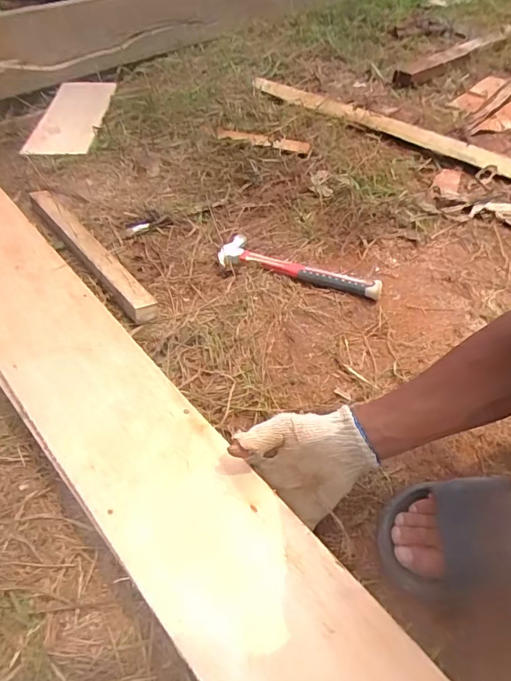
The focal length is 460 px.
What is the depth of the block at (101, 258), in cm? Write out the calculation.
Endpoints: (30, 192), (153, 320)
True size ≈ 28.8 cm
Size in the image = √((153 − 30)² + (320 − 192)²) = 178 px
Distance from the camera = focal length × true size / size in the image = 460 × 28.8 / 178 = 74.4 cm
